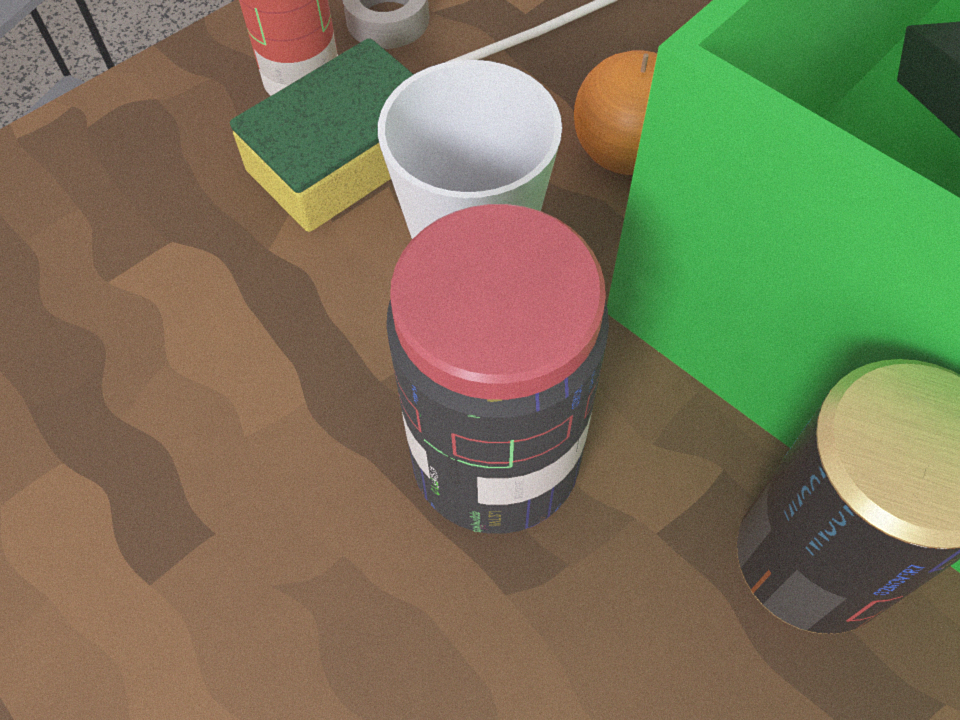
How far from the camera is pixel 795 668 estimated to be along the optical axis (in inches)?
14.93

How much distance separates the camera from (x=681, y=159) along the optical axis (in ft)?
1.14

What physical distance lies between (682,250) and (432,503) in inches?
5.97

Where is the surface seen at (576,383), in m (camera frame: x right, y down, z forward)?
(0.032, 0.008, 0.306)

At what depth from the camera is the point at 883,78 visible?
0.54 meters

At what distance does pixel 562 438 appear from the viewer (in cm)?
33.5

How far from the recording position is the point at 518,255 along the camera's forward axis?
30.8 centimetres

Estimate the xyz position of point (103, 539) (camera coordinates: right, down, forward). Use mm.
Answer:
(-166, 79, 409)

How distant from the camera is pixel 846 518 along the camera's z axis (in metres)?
0.29

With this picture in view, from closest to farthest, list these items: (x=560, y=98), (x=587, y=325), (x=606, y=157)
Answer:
(x=587, y=325) < (x=606, y=157) < (x=560, y=98)

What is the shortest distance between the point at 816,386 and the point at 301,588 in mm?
233

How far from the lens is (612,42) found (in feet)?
1.83

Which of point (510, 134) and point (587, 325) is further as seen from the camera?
point (510, 134)

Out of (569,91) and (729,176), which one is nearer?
(729,176)

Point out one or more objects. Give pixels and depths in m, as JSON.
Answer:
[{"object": "cup", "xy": [468, 139], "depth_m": 0.452}, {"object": "sponge", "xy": [322, 134], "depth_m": 0.474}]

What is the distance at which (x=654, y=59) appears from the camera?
47.0 centimetres

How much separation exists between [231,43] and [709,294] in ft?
1.12

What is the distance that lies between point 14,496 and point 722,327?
0.33m
